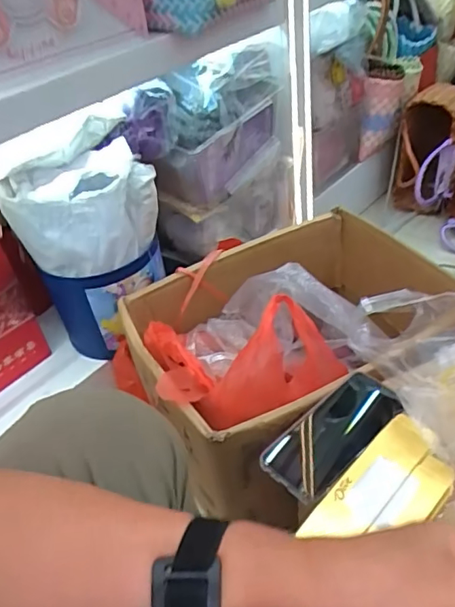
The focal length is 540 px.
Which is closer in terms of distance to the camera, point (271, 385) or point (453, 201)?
point (271, 385)

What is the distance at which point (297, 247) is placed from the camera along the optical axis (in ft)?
3.092

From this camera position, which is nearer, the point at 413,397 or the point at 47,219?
the point at 413,397

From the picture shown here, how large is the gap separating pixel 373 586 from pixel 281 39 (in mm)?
953

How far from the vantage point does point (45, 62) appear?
0.695 metres

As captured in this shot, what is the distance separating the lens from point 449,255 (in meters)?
1.305

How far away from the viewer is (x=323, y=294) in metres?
0.696

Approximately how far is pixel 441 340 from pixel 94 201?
0.493 m

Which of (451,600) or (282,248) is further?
(282,248)

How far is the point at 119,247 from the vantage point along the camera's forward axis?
81.4 cm

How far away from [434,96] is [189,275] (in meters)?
0.844

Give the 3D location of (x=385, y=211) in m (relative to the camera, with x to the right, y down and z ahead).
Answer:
(0.428, -0.248, 1.450)

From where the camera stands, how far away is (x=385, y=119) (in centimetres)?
131.3

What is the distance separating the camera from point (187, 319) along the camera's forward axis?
2.983 feet

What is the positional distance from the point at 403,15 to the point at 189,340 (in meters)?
1.025

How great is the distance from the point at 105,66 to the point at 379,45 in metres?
0.791

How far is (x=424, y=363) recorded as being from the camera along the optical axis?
61.8 centimetres

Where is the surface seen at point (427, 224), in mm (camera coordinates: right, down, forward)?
(522, -205, 1390)

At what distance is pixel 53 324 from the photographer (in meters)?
1.074

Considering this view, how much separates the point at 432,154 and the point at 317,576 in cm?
118.1

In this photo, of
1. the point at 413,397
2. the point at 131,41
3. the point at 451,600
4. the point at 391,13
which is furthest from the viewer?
the point at 391,13

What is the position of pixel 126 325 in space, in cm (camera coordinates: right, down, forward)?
(-14.4, 3.1, 77.8)

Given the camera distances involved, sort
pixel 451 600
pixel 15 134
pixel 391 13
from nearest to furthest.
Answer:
pixel 451 600 < pixel 15 134 < pixel 391 13
